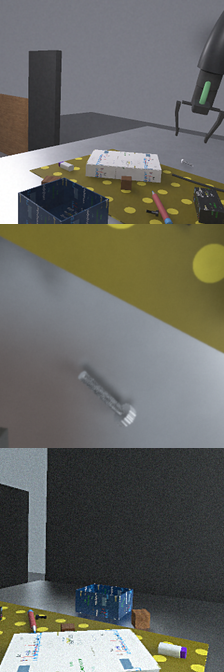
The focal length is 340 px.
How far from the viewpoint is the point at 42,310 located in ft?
0.651

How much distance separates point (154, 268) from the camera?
18.7 centimetres

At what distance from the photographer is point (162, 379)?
8.83 inches

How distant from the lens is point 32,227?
17.5 cm

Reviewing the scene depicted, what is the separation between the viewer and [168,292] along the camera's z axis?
7.62 inches

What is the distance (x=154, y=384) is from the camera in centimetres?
22.6

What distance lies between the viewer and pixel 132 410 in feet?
0.735

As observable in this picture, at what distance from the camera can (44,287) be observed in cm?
19.2
